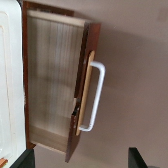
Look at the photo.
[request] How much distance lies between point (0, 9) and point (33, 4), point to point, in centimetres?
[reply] 7.2 cm
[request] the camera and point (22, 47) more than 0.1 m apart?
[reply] yep
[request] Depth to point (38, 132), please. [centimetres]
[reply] 45.6 cm
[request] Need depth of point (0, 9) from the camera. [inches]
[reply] 9.5 in
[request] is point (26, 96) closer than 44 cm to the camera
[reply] yep
